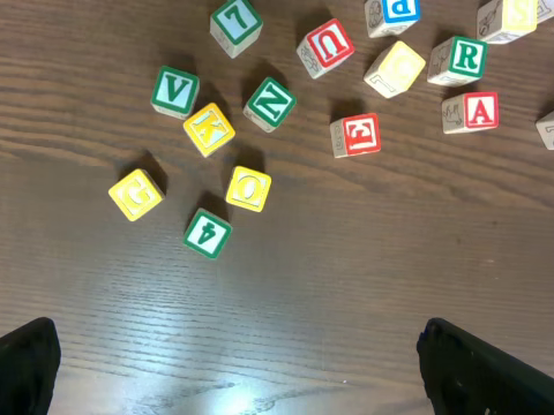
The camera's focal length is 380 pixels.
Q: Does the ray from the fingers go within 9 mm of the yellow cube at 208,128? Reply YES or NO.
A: NO.
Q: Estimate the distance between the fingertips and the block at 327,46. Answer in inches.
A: 10.3 in.
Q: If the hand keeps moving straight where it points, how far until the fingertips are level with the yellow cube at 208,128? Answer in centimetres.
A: 21.3 cm.
